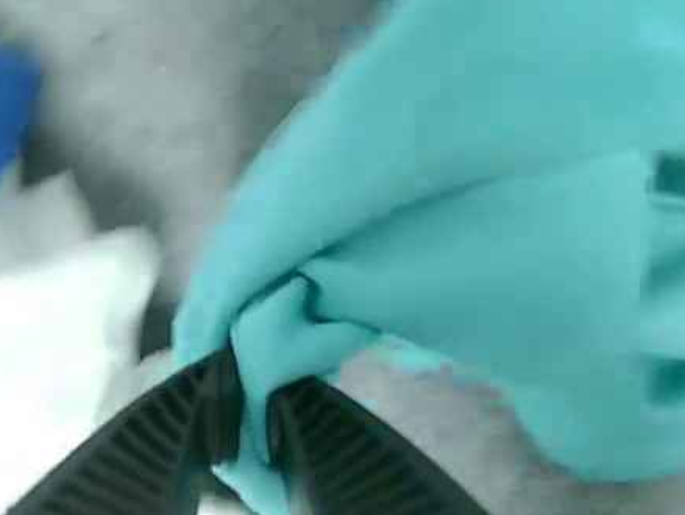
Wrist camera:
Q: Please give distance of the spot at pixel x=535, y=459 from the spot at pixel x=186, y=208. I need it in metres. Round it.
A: approximately 0.15m
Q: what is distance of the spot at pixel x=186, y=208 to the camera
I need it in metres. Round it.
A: approximately 0.24m
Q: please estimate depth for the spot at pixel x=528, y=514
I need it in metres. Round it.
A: approximately 0.26m
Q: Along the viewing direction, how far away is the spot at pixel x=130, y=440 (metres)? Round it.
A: approximately 0.10m
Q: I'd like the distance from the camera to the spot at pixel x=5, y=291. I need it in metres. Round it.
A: approximately 0.18m
